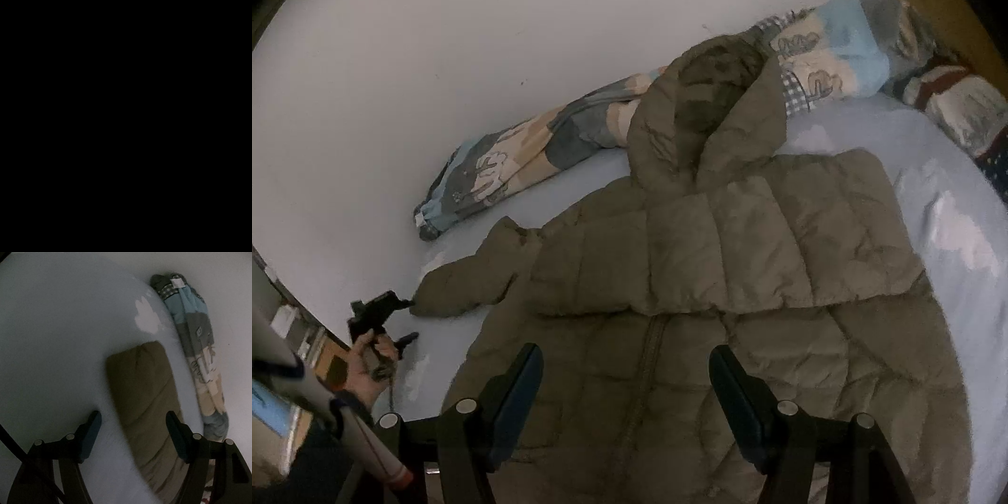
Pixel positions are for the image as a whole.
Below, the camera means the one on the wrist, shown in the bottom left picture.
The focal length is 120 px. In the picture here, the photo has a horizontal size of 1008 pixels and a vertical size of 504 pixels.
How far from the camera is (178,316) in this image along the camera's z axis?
0.39 meters

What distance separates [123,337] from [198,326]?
14.50 inches

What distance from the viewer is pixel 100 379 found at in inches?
5.40

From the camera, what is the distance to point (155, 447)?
0.17 m

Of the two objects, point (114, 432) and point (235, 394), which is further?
point (235, 394)

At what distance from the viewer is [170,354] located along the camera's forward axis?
12.12 inches

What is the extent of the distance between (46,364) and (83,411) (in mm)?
60

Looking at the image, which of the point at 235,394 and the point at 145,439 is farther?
the point at 235,394

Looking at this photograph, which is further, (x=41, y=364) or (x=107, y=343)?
(x=107, y=343)

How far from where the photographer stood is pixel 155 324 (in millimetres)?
285

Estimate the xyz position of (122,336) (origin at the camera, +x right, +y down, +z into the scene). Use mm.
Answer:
(-6, -65, 181)

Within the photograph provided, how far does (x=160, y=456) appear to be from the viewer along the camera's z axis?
170mm

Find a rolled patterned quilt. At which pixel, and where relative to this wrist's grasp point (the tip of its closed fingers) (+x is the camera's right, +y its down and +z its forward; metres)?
(201, 345), offset (0.279, -0.168, 0.255)

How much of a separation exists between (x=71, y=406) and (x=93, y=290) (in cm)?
18.0

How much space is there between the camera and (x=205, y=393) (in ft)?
1.40

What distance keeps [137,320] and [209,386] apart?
40.1 cm

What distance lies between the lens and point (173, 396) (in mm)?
222

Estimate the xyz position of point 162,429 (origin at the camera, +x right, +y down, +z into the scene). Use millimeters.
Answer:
(61, 89, 183)
